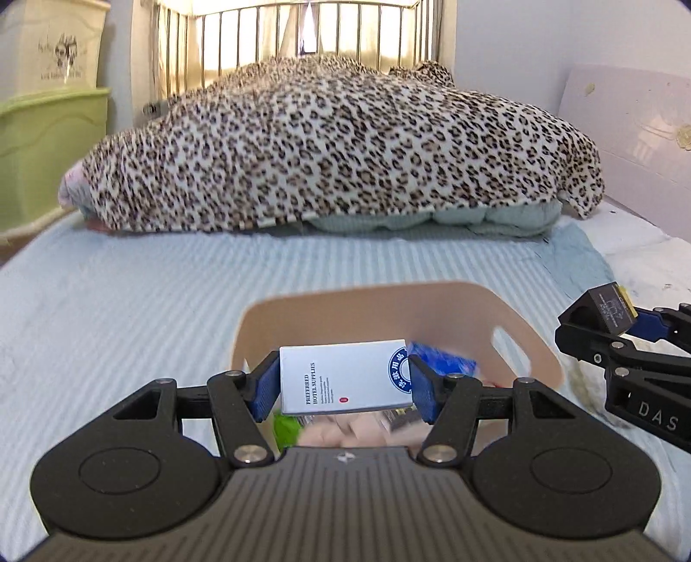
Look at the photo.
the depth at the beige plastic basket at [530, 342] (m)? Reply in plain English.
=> The z-distance from the camera to the beige plastic basket at [530, 342] is 0.300 metres.
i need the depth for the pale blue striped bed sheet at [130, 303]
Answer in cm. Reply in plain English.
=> Looking through the camera, the pale blue striped bed sheet at [130, 303] is about 47.8 centimetres away.
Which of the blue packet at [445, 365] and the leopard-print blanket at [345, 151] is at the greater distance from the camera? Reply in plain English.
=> Comparing the leopard-print blanket at [345, 151] and the blue packet at [445, 365], the more distant object is the leopard-print blanket.
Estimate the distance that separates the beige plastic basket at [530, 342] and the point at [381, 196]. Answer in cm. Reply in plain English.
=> From the beige plastic basket at [530, 342] to the point at [381, 196] it is 47.1 centimetres.
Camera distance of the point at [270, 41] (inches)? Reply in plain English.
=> The point at [270, 41] lies at roughly 58.4 inches from the camera.
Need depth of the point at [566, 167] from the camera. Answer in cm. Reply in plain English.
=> Relative to the camera, the point at [566, 167] sits at a depth of 65.4 centimetres.
